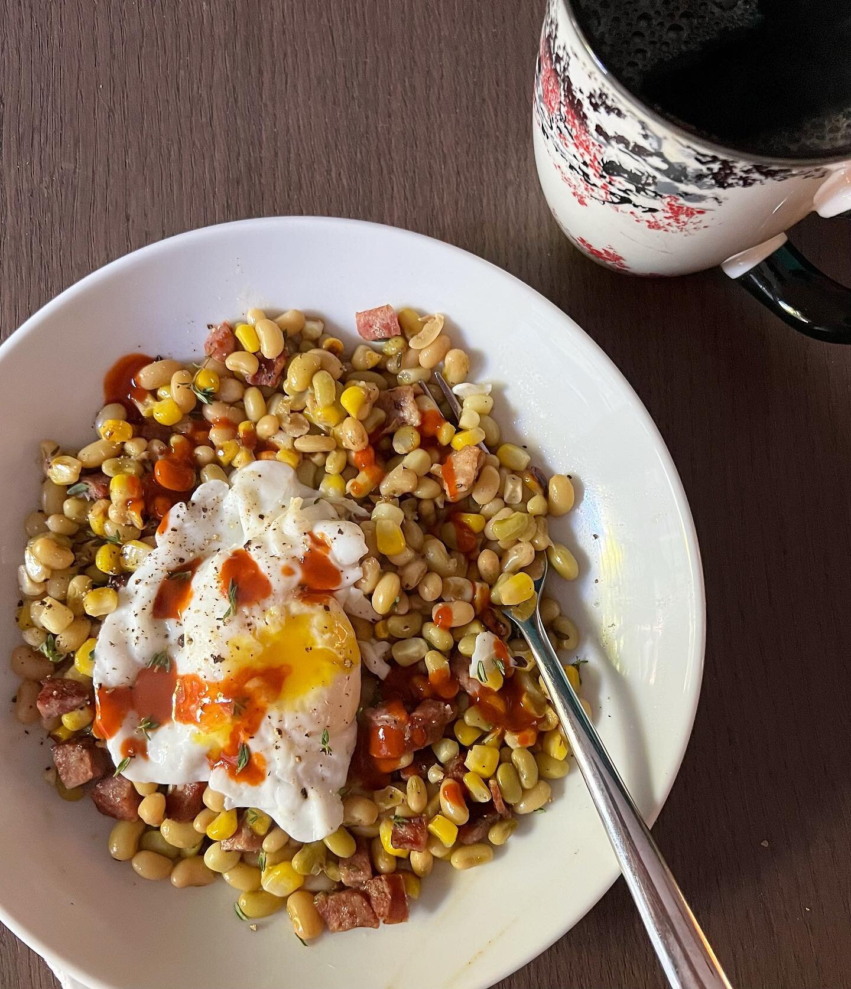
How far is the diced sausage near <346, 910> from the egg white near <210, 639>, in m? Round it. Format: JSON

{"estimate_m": 0.09}

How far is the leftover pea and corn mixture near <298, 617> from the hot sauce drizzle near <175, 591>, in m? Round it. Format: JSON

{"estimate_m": 0.04}

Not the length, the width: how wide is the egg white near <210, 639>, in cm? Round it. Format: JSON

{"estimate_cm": 8}

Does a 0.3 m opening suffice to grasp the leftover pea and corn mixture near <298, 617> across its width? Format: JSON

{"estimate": true}

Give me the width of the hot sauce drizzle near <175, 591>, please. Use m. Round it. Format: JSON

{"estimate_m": 0.01}

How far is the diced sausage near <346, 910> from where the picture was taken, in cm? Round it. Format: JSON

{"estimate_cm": 32}

